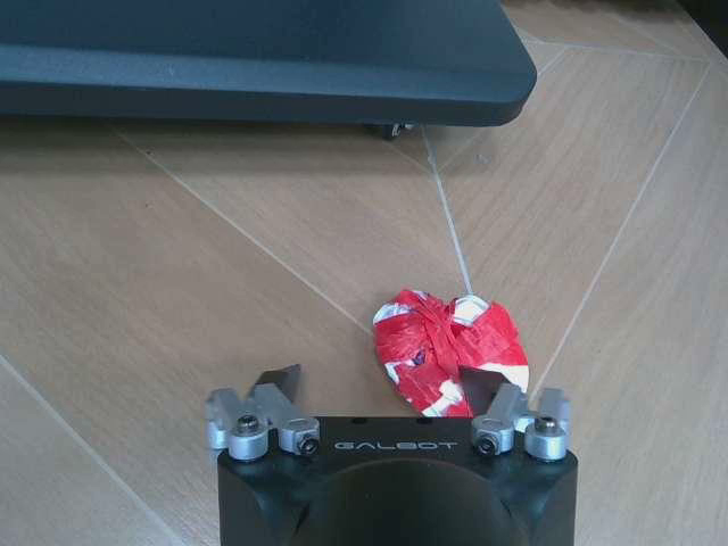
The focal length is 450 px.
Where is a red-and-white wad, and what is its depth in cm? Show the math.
Position in the image: (447, 352)
Edges: (376, 352), (527, 356)
Apparent size = sqrt((527 - 376)^2 + (356 - 352)^2) = 151 px
Real size ≈ 8.3 cm
Depth = focal length * real size / apparent size = 450 * 8.3 / 151 = 24.7 cm
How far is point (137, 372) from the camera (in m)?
0.233
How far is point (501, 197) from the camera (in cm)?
35.1
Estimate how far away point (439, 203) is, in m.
0.334
